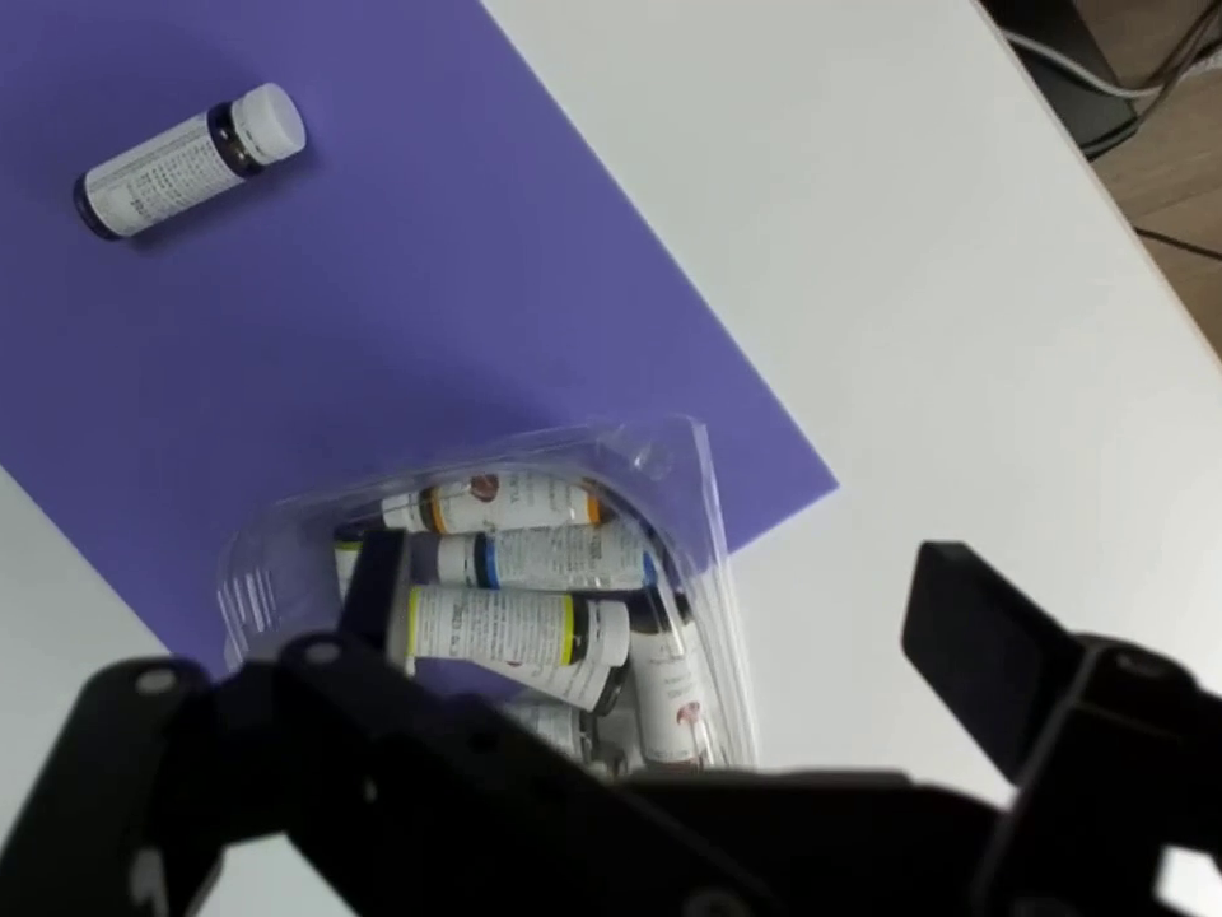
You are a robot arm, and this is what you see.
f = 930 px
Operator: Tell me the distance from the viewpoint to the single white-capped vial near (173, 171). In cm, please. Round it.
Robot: 30 centimeters
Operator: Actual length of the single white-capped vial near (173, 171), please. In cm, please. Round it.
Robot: 8 centimeters
